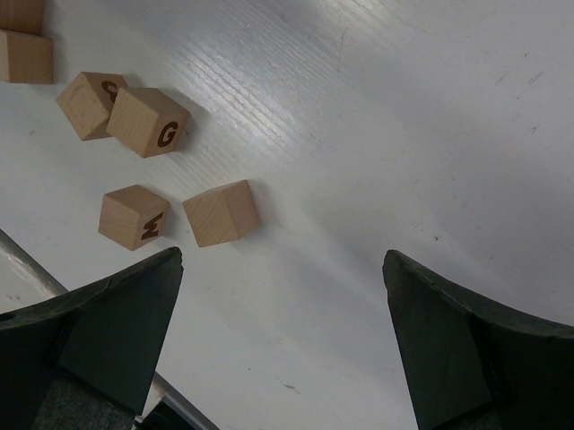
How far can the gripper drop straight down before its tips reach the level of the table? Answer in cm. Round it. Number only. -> 7
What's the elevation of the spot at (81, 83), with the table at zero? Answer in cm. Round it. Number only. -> 3
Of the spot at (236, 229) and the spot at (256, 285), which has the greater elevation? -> spot at (236, 229)
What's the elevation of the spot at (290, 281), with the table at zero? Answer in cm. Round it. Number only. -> 0
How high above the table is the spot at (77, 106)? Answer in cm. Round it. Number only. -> 3
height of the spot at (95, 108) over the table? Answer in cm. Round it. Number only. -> 3
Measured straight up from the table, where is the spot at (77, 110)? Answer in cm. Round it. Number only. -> 3
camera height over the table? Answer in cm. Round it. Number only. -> 20
